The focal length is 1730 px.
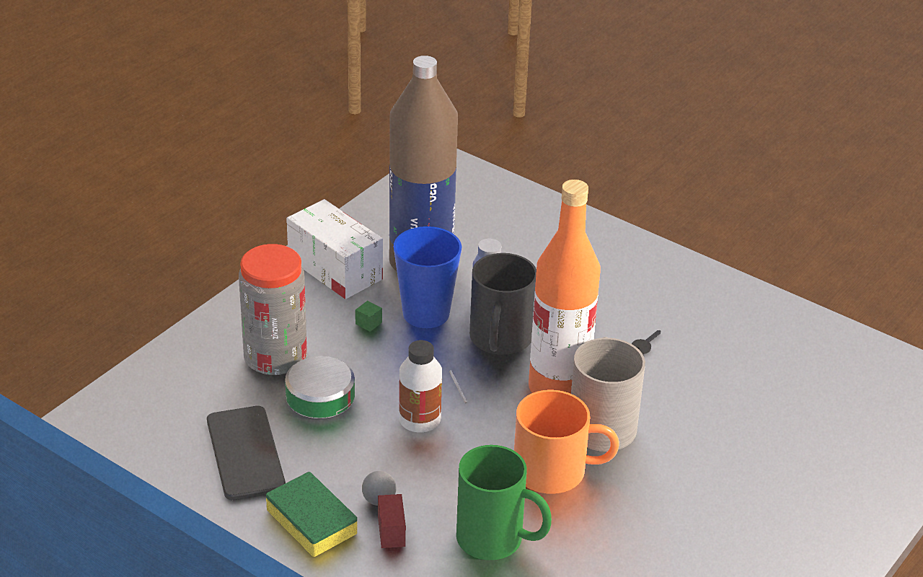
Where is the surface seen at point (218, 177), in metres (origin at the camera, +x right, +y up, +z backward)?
(-0.528, 0.241, -3.771)

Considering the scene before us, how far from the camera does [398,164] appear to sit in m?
2.24

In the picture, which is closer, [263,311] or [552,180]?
[263,311]

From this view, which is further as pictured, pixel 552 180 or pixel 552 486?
pixel 552 180

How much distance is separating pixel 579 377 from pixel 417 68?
1.477 feet

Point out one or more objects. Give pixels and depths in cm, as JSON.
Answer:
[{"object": "ball", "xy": [378, 486], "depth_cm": 197.3}]

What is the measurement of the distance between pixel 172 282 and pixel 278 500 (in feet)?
5.18

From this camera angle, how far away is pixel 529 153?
3.88 m

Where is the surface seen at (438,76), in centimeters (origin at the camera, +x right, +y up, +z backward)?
(-5.4, 50.5, -413.3)

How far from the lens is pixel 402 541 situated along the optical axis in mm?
1942

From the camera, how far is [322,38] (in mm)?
4261

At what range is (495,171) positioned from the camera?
100.37 inches

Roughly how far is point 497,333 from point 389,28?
7.341ft

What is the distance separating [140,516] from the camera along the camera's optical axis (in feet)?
4.17

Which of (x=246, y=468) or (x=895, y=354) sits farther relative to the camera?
(x=895, y=354)

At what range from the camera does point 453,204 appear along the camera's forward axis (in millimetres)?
2299

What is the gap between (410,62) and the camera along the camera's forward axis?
164.67 inches

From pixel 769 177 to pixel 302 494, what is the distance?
2110 mm
